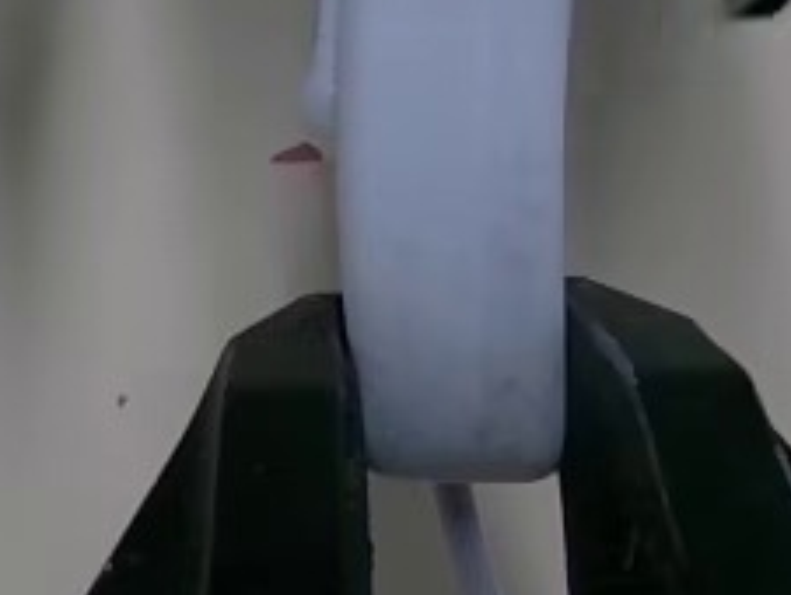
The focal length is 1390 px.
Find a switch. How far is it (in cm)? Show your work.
Position in the image: (453, 138)
Edge pixels: (339, 16), (569, 30)
Apparent span = √((569 − 339)² + (30 − 16)²) = 230 px
True span ≈ 1.3 cm
Distance from the camera = focal length × true span / apparent span = 1390 × 1.3 / 230 = 7.9 cm
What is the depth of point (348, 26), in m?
0.082
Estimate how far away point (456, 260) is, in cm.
8.2
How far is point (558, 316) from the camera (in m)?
0.083
